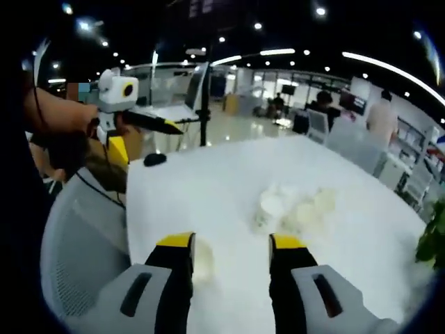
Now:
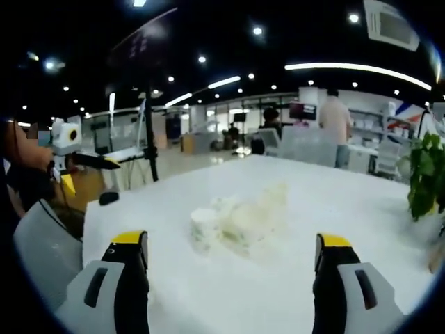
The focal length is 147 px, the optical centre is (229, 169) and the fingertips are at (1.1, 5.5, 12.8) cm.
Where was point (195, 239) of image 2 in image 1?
[258, 224]
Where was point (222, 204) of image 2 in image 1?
[281, 193]
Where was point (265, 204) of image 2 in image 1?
[321, 206]
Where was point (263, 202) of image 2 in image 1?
[319, 203]
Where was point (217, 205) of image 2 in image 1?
[277, 194]
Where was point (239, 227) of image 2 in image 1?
[300, 225]
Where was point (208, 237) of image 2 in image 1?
[270, 226]
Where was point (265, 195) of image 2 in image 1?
[320, 196]
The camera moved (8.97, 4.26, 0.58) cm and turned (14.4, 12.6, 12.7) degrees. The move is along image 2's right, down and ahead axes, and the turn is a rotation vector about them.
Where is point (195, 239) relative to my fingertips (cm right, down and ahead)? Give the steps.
In image 1: (258, 224)
Lens distortion: too large to triangulate
Estimated depth ≈ 24.8 cm
Right of the camera ≈ -6.3 cm
Down from the camera ≈ 13.0 cm
Offset = (right, down, depth) - fingertips = (-6.3, 13.0, 24.8) - (1.1, 5.5, 12.8) = (-7.4, 7.5, 12.0) cm
Between the fingers? no
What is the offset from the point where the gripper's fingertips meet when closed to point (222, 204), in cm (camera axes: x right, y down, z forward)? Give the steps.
In image 1: (281, 193)
Lens distortion: too large to triangulate
Estimated depth ≈ 34.9 cm
Right of the camera ≈ -1.8 cm
Down from the camera ≈ 8.4 cm
Offset = (right, down, depth) - fingertips = (-1.8, 8.4, 34.9) - (1.1, 5.5, 12.8) = (-2.9, 2.9, 22.1) cm
Between the fingers? no
